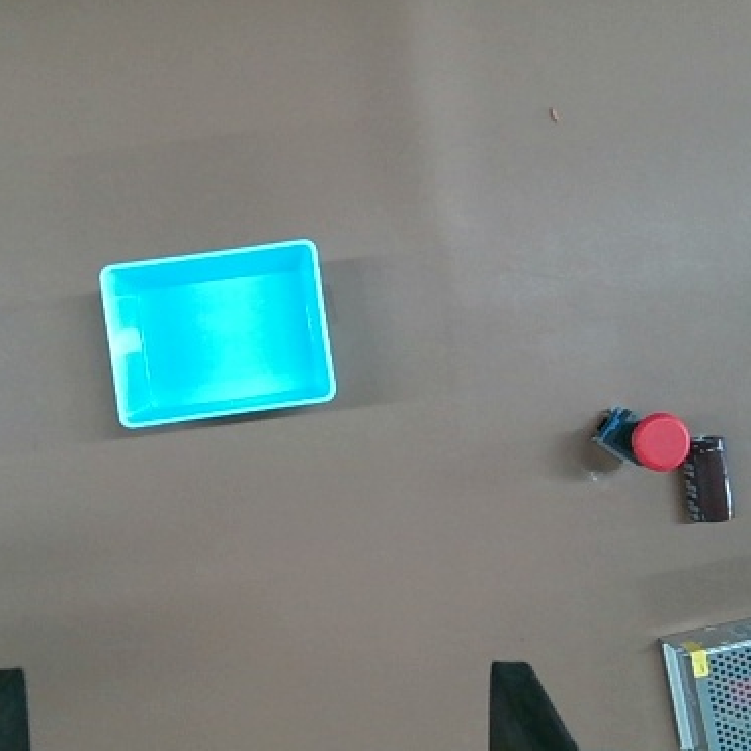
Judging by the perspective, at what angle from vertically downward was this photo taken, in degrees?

6

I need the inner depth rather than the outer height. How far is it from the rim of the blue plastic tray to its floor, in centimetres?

7

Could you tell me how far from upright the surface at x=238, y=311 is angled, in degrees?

89

